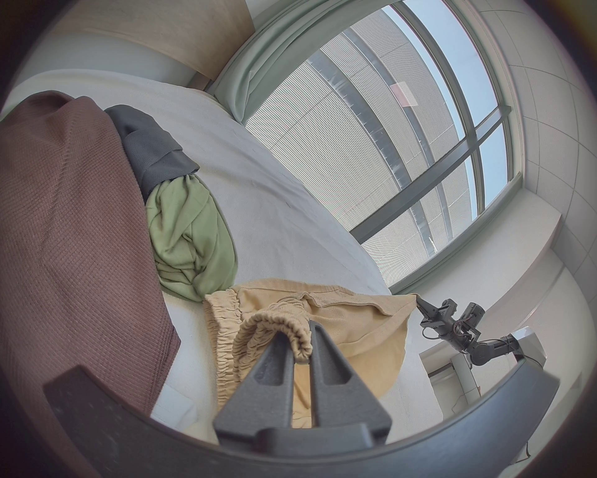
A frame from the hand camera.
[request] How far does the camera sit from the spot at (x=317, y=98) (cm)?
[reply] 81.8
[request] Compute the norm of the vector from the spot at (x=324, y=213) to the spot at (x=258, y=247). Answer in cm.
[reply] 74.7
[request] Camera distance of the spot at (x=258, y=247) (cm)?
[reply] 25.2
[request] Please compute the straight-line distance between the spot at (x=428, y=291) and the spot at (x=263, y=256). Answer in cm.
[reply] 221.4
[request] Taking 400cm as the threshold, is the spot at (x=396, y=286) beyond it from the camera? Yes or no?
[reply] no
